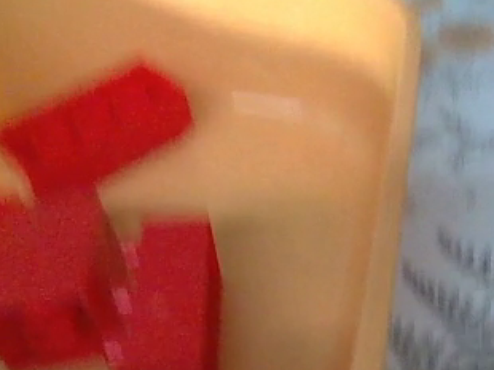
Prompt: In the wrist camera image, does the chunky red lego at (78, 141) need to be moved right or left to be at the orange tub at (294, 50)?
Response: right

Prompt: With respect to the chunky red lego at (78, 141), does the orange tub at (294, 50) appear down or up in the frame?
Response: up

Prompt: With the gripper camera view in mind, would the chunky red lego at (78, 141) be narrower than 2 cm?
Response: No

